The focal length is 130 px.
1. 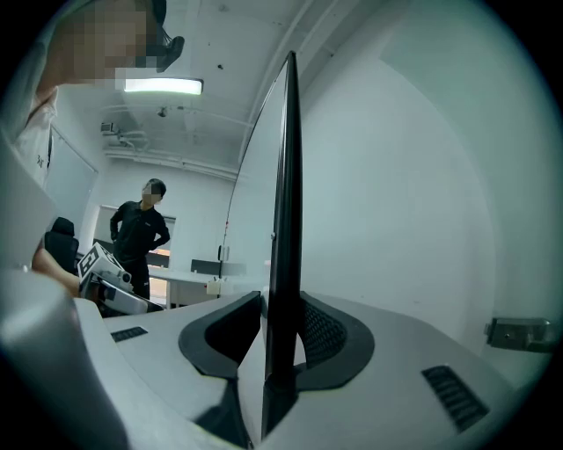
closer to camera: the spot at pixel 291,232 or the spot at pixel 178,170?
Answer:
spot at pixel 291,232
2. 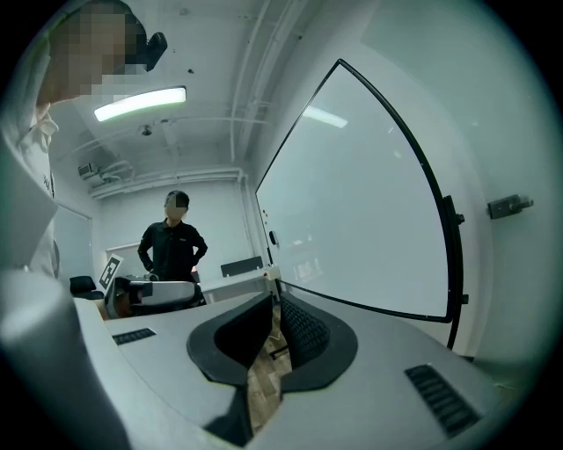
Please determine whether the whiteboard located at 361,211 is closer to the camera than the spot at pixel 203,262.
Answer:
yes
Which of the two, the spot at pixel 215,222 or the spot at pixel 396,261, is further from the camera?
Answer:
spot at pixel 215,222
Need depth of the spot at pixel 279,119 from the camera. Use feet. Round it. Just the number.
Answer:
5
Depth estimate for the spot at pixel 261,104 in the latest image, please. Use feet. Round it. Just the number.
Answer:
5
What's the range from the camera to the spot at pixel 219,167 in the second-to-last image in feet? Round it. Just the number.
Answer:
8
